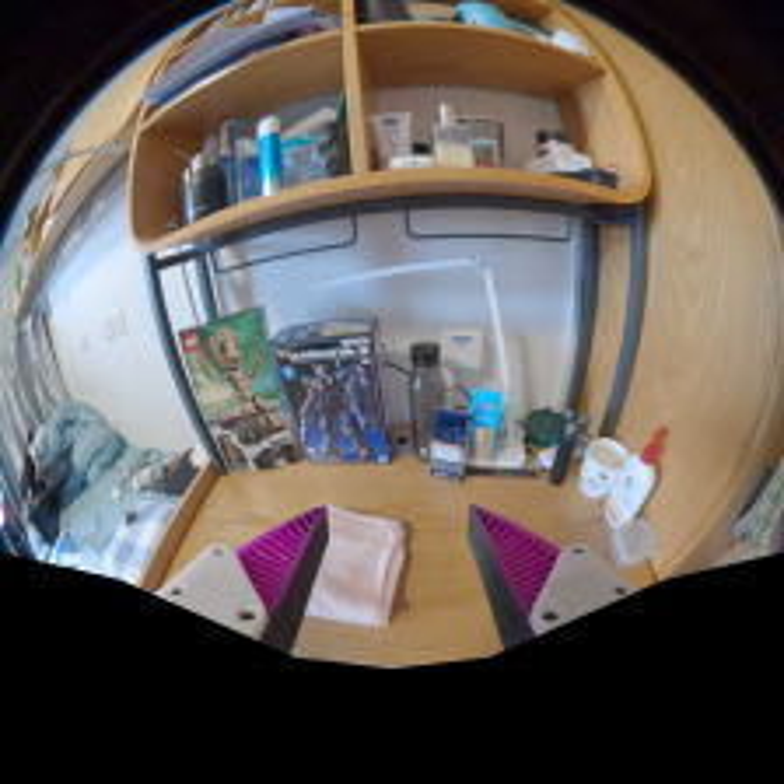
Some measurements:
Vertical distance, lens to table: 47 centimeters
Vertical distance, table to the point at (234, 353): 29 centimeters
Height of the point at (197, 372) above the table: 27 centimeters
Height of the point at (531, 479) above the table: 0 centimeters
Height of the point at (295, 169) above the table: 59 centimeters
